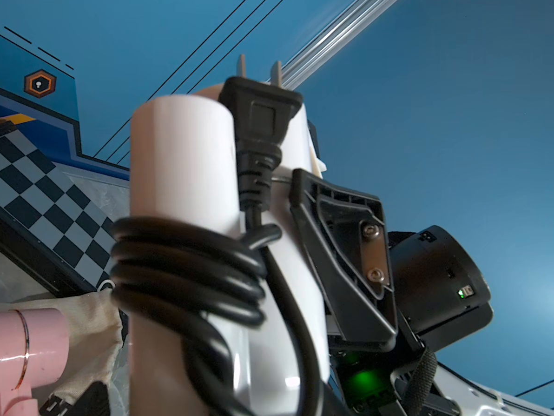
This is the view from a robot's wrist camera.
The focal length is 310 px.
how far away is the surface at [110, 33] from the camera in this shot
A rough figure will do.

41 cm

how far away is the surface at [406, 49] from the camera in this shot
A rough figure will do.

78 cm

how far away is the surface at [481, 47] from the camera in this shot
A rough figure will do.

75 cm

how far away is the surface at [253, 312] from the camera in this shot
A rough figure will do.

7 cm

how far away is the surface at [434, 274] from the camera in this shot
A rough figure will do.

22 cm

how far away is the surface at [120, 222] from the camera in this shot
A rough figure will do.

7 cm

